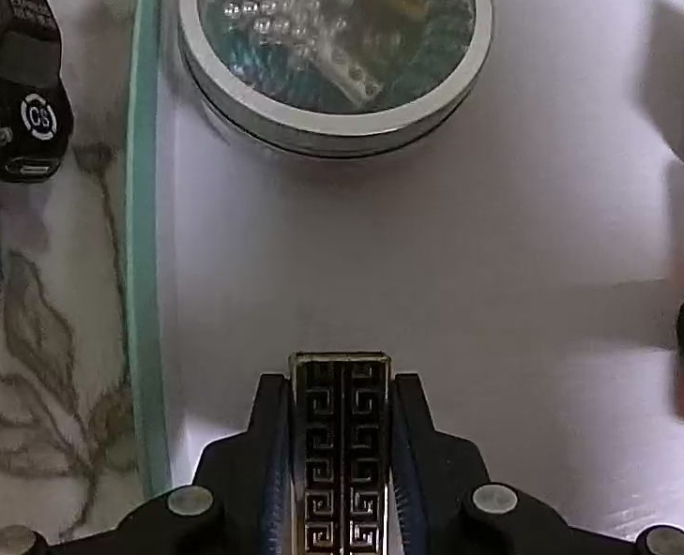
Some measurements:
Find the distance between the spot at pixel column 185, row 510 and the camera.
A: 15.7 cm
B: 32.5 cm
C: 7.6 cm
C
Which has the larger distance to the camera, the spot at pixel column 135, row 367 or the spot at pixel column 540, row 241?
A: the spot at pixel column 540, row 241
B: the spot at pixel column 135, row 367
A
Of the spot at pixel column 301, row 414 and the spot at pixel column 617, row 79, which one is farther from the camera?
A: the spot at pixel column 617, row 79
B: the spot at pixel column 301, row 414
A
